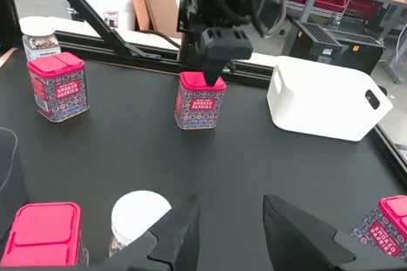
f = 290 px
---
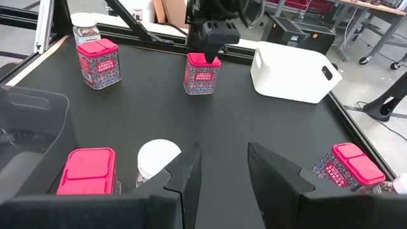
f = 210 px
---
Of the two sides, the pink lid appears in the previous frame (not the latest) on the left.
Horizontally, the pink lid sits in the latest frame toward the left.
